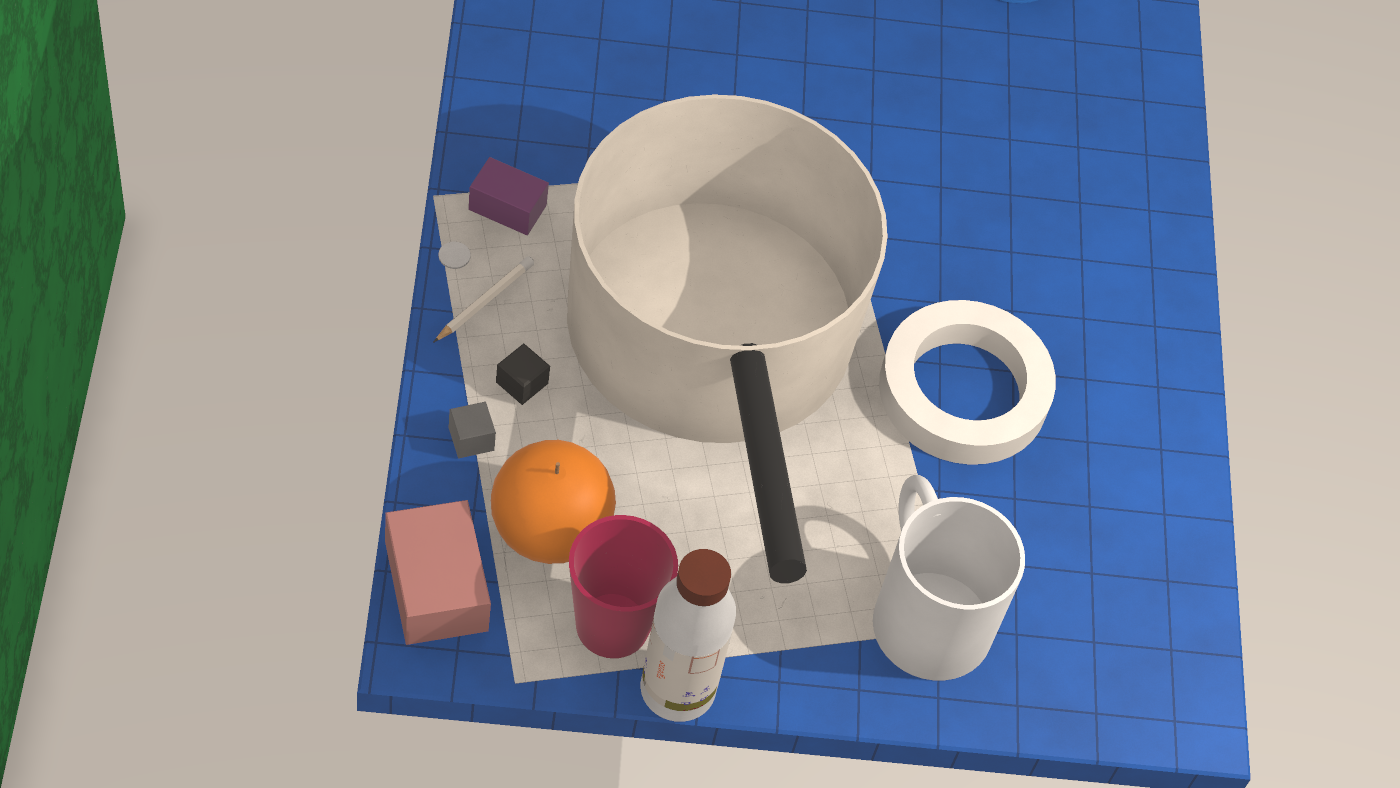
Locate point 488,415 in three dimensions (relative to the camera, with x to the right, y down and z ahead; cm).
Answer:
(-13.5, 1.4, 164.1)

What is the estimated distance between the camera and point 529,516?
61.56 inches

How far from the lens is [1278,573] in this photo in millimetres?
2546

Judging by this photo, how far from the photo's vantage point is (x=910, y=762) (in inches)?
62.89

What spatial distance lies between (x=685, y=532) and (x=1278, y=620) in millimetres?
1057

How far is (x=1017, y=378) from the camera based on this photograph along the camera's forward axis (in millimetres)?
1726

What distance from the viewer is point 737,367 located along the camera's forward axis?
5.169ft

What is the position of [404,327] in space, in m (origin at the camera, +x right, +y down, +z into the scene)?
(-0.297, -0.067, 2.589)

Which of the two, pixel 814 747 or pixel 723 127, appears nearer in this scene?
pixel 814 747

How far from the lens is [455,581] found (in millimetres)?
1560

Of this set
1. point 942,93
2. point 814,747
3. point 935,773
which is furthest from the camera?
point 935,773

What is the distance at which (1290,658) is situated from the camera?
2.495 meters

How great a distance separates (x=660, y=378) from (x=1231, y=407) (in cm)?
117.1

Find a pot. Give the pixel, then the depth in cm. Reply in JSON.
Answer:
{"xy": [724, 269], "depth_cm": 174.7}

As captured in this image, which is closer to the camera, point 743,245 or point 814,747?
point 814,747

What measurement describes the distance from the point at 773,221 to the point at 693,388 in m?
0.198

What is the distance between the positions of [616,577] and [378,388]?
0.999 metres

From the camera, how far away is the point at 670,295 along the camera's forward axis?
1731 millimetres
